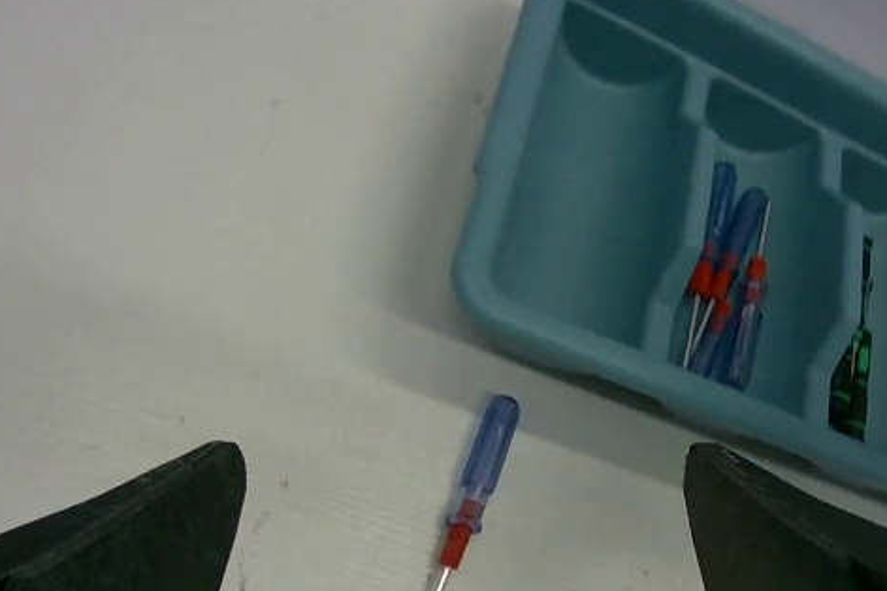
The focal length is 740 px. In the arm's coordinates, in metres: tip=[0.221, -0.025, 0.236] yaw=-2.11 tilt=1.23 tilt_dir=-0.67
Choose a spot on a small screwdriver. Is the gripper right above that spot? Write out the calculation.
Small screwdriver: at (496, 431)
Spot straight below the gripper: (313, 557)
Error right in the picture ≈ 0.095 m
Error up in the picture ≈ 0.071 m
Picture right, in the arm's axes = (cos(yaw), sin(yaw)) = (cos(-2.11), sin(-2.11)) = (-0.513, -0.858)
Picture up, in the arm's axes = (-sin(yaw), cos(yaw)) = (0.858, -0.513)
Move = error right · picture right + error up · picture up = 0.095 · (-0.513, -0.858) + 0.071 · (0.858, -0.513) = (0.012, -0.118) m
New position = tip + move = (0.221, -0.025) + (0.012, -0.118) = (0.233, -0.143) m
Distance to move = √(0.012² + (-0.118)²) = 0.119 m
Lined up (within 0.02 m)? 0.119 ≥ 0.02, so no
